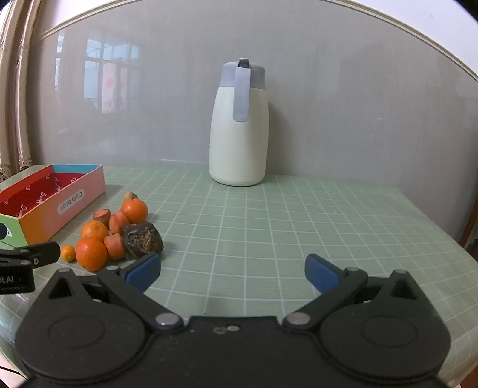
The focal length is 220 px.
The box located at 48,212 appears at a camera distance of 25.0 cm.
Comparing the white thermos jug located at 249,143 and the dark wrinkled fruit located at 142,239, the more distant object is the white thermos jug.
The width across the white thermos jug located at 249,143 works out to 12.4 cm.
